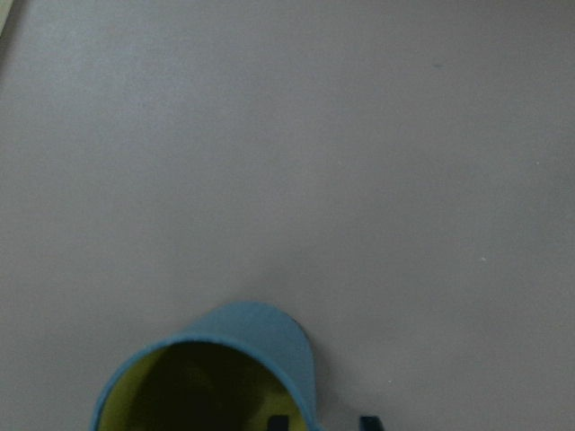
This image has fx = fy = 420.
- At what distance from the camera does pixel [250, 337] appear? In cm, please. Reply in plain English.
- Pixel [250, 337] lies at roughly 17.2 cm from the camera.
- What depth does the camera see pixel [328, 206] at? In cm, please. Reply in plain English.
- The z-distance from the camera to pixel [328, 206] is 24.2 cm.
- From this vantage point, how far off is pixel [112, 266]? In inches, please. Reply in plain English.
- Pixel [112, 266] is at a depth of 9.9 in.
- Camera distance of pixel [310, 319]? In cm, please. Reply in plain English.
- Looking through the camera, pixel [310, 319] is about 23.9 cm away.
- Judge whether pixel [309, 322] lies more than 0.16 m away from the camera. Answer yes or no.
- Yes
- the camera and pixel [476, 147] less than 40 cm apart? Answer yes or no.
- Yes
